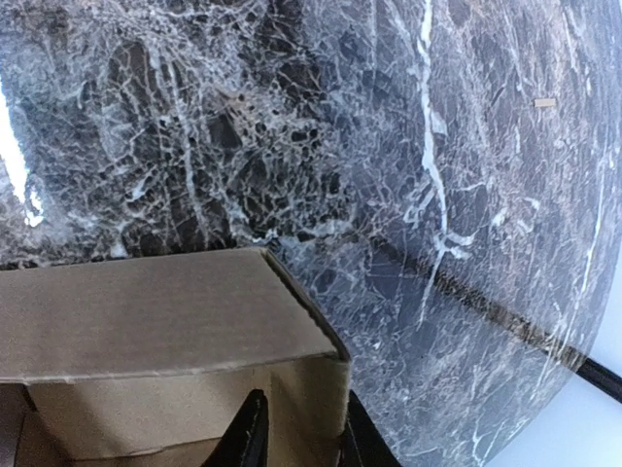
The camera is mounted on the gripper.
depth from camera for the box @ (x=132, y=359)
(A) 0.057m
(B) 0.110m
(A) 0.057m
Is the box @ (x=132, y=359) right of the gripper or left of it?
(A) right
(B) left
(B) left
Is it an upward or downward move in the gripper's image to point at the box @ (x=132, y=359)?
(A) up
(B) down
(A) up
